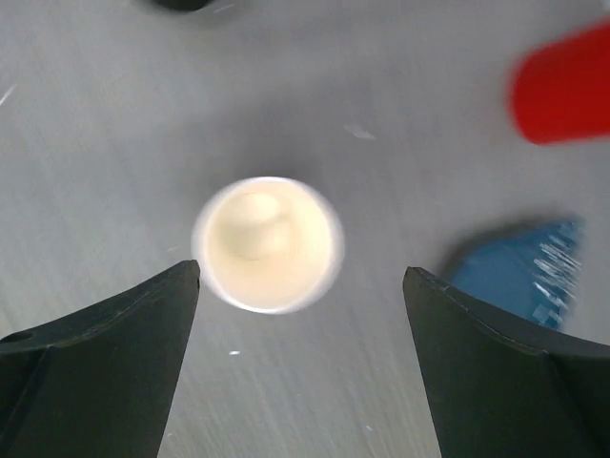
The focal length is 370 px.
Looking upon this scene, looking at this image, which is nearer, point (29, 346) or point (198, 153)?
point (29, 346)

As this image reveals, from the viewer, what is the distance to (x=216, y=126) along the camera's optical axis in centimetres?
31.8

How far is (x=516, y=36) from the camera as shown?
1.212ft

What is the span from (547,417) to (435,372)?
0.051 meters

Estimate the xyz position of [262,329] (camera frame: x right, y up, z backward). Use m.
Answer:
(-0.042, -0.096, -0.353)

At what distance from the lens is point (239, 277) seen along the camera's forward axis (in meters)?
0.240

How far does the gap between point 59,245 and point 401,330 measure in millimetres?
326

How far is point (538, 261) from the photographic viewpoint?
0.389 m

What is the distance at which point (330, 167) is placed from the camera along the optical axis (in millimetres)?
345

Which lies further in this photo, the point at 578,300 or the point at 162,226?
the point at 578,300

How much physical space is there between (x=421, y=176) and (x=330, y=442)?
290mm

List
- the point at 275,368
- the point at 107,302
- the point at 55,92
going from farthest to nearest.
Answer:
1. the point at 275,368
2. the point at 55,92
3. the point at 107,302

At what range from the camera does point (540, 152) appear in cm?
39.6

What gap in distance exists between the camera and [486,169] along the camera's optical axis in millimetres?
383

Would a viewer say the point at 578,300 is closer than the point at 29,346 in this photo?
No

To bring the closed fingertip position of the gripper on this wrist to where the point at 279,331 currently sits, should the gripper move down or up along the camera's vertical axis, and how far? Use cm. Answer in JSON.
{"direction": "down", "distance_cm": 8.1}

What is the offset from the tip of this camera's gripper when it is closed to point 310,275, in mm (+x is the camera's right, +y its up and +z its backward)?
(5, -12, -92)

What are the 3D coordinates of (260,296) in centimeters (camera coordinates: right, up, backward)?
(-2.9, -4.3, -23.5)

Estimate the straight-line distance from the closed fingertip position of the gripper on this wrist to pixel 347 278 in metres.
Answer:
0.222

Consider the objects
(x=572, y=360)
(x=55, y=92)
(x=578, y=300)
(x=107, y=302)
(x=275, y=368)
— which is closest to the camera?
(x=572, y=360)

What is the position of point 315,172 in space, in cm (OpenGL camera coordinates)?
(0.9, 5.2, -34.3)

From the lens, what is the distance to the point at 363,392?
388 millimetres

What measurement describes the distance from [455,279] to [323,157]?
189 mm

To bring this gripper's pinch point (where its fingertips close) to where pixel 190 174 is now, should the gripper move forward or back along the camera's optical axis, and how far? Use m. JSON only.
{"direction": "forward", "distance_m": 0.169}

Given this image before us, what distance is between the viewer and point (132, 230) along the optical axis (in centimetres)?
31.4

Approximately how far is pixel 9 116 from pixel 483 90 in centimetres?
41.7

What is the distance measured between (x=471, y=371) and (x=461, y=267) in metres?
0.324
